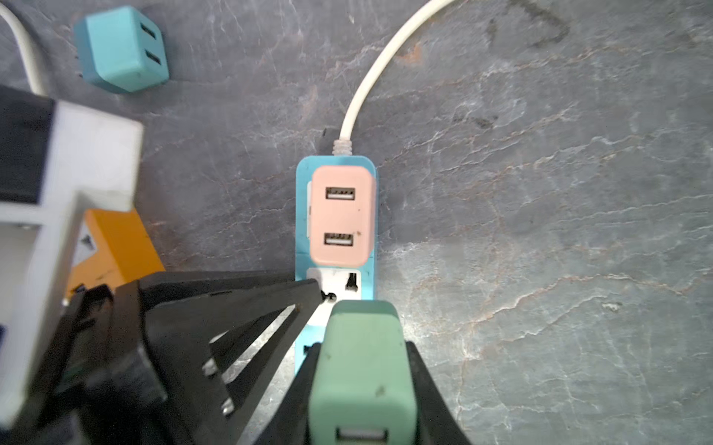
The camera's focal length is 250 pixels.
| nearest to cam (the green plug at [361, 366]|the orange block at [111, 246]) | the green plug |
| the surface at [565, 179] depth | 6.4 inches |
| camera range to the surface at [518, 36] | 6.4 inches |
| estimated depth of the surface at [498, 256] | 6.7 inches |
| the green plug at [361, 366] distance from the orange block at [111, 246] | 8.0 inches |
| the surface at [565, 179]–the surface at [654, 358] distance | 4.8 inches |
